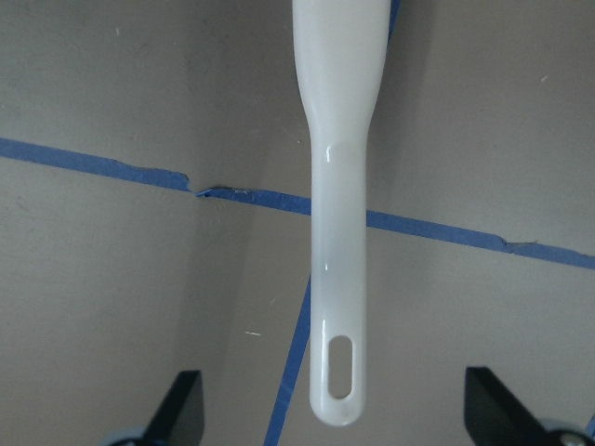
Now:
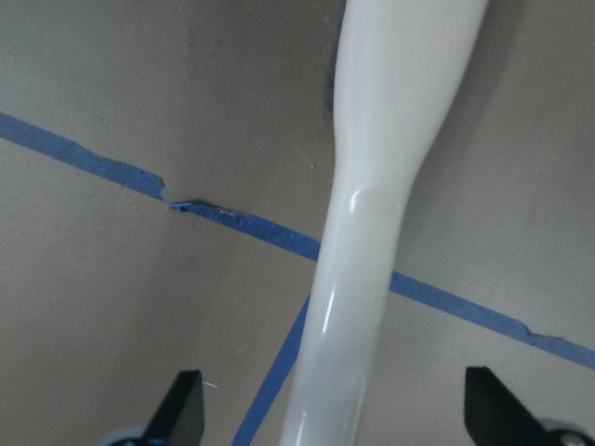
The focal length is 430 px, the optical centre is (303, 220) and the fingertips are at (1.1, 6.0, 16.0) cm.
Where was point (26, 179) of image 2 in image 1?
[85, 196]
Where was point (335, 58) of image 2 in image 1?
[294, 56]
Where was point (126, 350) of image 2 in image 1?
[184, 317]
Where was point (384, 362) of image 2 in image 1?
[391, 290]
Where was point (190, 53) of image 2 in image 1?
[189, 74]
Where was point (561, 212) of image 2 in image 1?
[507, 137]
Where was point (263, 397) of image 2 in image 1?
[299, 336]
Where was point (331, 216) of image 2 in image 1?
[316, 173]
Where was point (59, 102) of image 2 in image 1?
[99, 132]
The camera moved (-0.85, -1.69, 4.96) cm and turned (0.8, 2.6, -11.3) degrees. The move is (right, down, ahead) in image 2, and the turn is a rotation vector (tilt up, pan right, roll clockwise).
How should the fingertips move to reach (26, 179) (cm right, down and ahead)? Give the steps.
Match in image 1: (85, 196)
Lens distortion: small
With the camera's turn undone = (85, 196) rotated by (-0.8, -2.6, 11.3) degrees = (69, 156)
Disparity in x = 69 - 26 = 43 px
Pixels from centre = 69 - 303 = -234 px
Depth = (focal length * move right - pixels from centre * move ahead) / disparity = (430 * (-0.85) - (-234) * 4.96) / 43 = (-365.5 - (-1160.64)) / 43 = 795.14 / 43 = 18.5 cm
Right of the camera = (x - centre x) * depth / focal length = (26 - 303) * 18.5 / 430 = -11.9 cm
Down from the camera = (y - centre y) * depth / focal length = (179 - 220) * 18.5 / 430 = -1.8 cm
Offset = (right, down, depth) - fingertips = (-11.9, -1.8, 18.5) - (1.1, 6.0, 16.0) = (-13.0, -7.8, 2.5) cm
Would closing now pinch that exact spot? no
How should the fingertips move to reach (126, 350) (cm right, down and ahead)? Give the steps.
Match in image 1: (184, 317)
Lens distortion: small
With the camera's turn undone = (184, 317) rotated by (-0.8, -2.6, 11.3) degrees = (145, 297)
Disparity in y = 297 - 350 = -53 px
Pixels from centre = 297 - 220 = 77 px
Depth = (focal length * move down - pixels from centre * move ahead) / disparity = (430 * (-1.69) - 77 * 4.96) / (-53) = (-726.7 - 381.92) / (-53) = -1108.62 / (-53) = 20.9 cm
Right of the camera = (x - centre x) * depth / focal length = (126 - 303) * 20.9 / 430 = -8.6 cm
Down from the camera = (y - centre y) * depth / focal length = (350 - 220) * 20.9 / 430 = 6.3 cm
Offset = (right, down, depth) - fingertips = (-8.6, 6.3, 20.9) - (1.1, 6.0, 16.0) = (-9.7, 0.3, 4.9) cm
Would closing now pinch that exact spot? no
